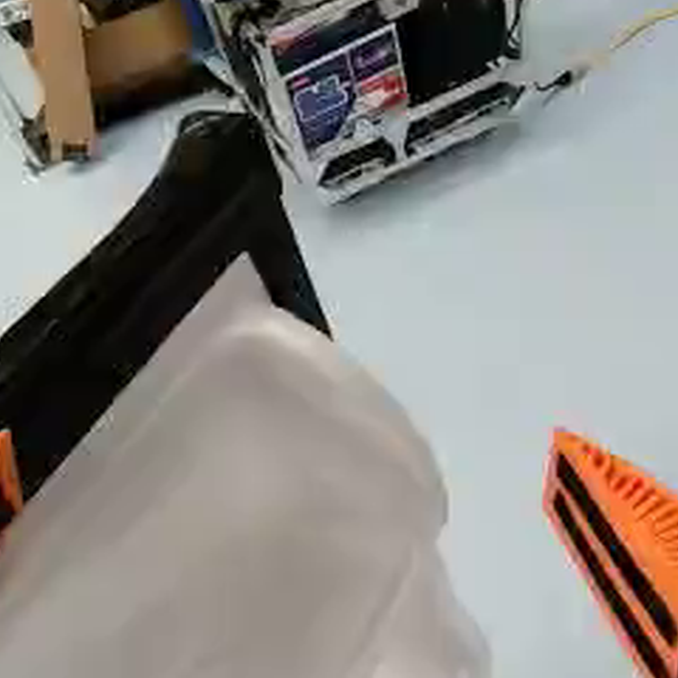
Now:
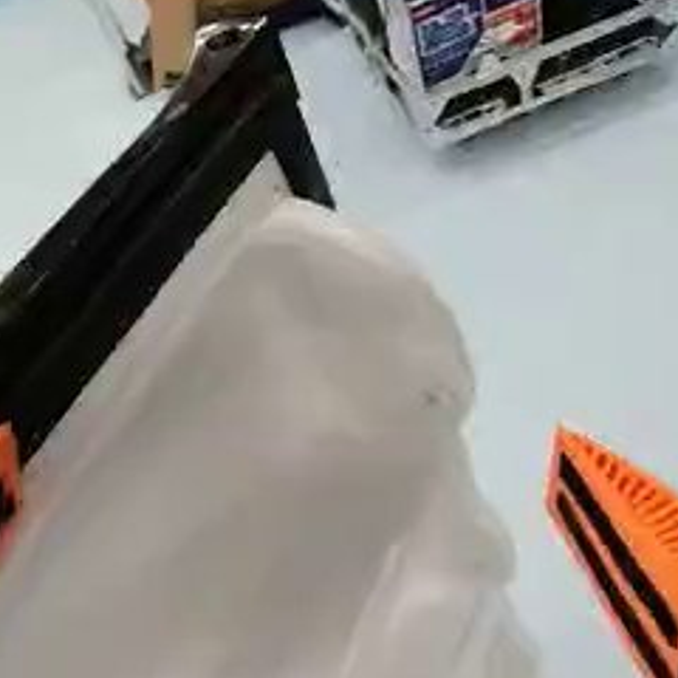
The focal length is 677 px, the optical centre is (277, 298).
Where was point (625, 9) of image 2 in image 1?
[479, 75]
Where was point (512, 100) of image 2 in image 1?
[388, 159]
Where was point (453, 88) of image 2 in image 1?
[333, 151]
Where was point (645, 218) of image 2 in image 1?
[511, 261]
